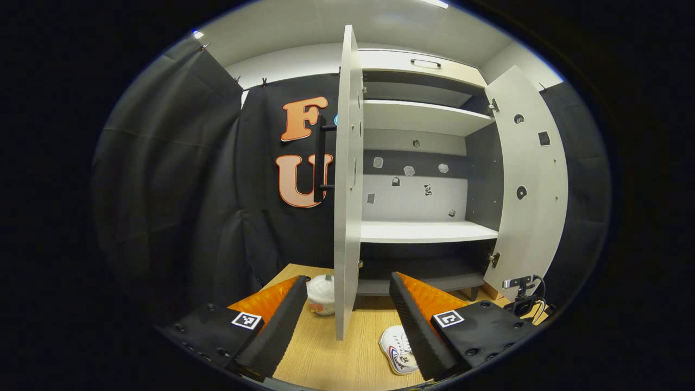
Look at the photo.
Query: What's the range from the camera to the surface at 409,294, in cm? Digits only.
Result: 10.5
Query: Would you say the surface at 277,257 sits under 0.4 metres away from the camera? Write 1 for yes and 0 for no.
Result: 0
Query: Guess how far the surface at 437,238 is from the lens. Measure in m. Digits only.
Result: 0.418
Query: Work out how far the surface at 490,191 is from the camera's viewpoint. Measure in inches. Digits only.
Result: 17.7
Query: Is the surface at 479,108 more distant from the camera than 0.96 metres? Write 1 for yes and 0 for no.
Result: 0
